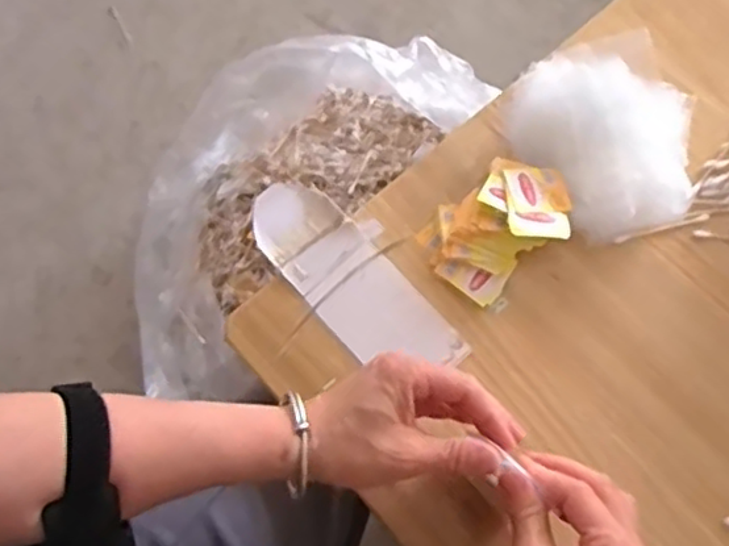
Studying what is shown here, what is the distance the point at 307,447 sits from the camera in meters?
0.405

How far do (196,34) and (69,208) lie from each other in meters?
0.324

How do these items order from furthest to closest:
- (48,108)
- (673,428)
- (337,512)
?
(48,108), (337,512), (673,428)

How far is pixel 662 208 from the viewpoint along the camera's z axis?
511 mm

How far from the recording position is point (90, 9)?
1.296 meters

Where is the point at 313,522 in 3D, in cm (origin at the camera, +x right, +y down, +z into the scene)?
(-3.6, 17.7, 55.1)

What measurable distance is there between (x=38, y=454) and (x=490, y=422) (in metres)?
0.227

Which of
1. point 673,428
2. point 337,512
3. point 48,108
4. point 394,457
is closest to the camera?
point 394,457

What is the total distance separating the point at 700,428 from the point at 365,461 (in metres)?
0.235

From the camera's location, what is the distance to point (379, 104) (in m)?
1.010

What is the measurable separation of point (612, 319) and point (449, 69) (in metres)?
0.468

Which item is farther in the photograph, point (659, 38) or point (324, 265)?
point (659, 38)

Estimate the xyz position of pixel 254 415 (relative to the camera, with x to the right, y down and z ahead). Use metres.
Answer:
(-0.058, 0.075, 0.411)

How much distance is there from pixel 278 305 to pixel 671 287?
265mm

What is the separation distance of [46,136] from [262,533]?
866 millimetres

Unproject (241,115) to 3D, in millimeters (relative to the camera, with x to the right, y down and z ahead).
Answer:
(-149, -191, 944)

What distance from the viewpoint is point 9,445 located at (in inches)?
14.18

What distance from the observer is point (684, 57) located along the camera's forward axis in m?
0.599

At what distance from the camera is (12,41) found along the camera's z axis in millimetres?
1304

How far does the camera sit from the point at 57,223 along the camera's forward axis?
1133 millimetres

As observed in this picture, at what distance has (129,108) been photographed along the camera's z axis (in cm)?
117.3

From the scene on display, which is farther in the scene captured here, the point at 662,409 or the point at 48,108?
the point at 48,108

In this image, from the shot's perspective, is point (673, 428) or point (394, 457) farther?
point (673, 428)
